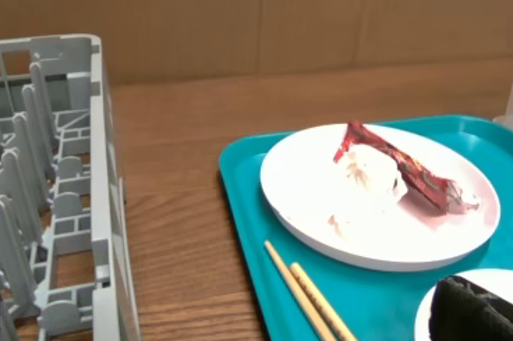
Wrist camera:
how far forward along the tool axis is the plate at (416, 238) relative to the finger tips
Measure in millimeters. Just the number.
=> 198
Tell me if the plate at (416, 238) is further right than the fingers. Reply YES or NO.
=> YES
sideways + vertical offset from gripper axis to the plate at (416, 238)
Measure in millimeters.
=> 149 right, 147 down
